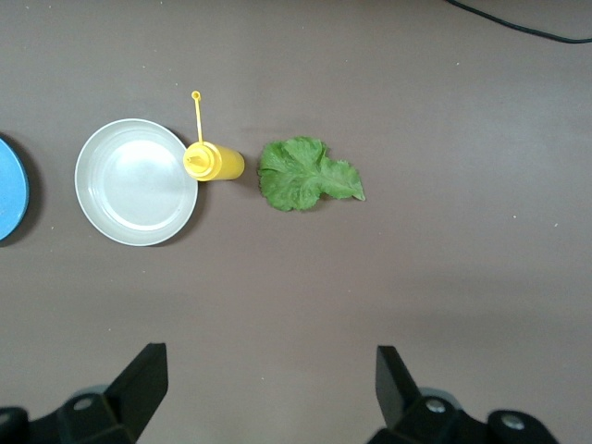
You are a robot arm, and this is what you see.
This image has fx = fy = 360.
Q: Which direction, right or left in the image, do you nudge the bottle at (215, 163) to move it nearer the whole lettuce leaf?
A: right
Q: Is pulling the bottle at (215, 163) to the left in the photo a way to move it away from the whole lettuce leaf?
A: yes
